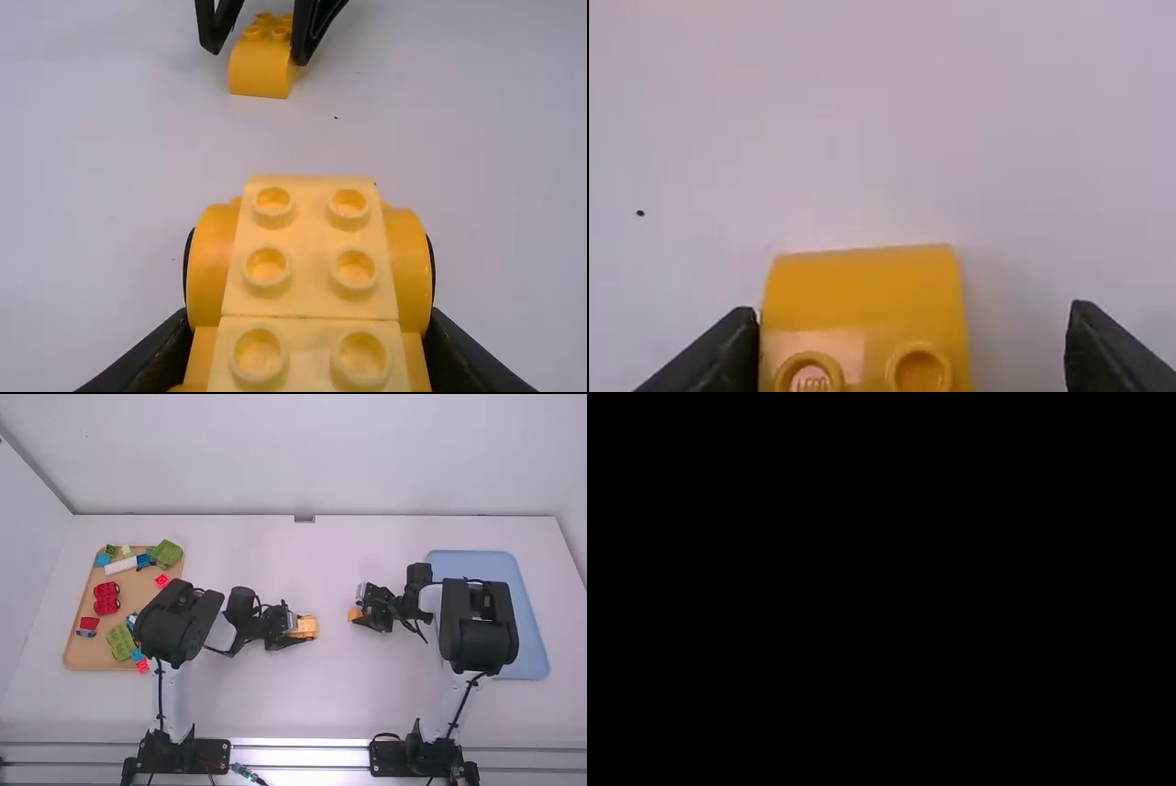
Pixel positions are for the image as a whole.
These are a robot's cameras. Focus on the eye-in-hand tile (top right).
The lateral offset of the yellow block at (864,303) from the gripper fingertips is 0.8 cm to the left.
